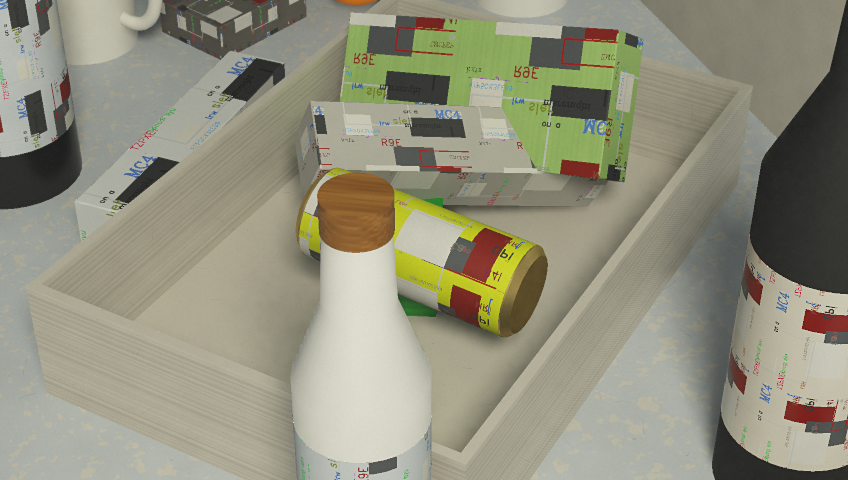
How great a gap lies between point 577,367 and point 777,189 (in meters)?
0.178

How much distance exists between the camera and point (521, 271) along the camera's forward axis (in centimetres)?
79.5

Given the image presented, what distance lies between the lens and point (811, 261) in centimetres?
66.6

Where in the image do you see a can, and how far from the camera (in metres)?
(451, 262), 0.804 metres

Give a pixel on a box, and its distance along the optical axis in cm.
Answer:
(433,154), 89.6 cm

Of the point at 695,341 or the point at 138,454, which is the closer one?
the point at 138,454

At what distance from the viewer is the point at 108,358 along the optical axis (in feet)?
2.589

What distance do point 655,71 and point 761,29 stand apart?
1.511ft

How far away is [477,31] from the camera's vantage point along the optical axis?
36.95 inches

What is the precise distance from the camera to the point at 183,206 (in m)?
0.892

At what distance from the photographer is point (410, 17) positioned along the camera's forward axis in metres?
0.965

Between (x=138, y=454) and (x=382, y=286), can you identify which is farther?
(x=138, y=454)

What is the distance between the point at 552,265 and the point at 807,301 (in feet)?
0.866

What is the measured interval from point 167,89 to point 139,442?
35.9 centimetres

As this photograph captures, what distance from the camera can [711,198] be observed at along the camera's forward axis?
3.113 ft

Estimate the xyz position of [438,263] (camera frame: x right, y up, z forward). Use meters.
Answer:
(0.008, -0.012, 0.806)

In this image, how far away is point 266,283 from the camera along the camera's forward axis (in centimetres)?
91.0

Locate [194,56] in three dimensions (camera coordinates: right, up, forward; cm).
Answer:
(-17.0, 13.6, 113.0)

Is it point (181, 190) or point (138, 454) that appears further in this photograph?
point (181, 190)
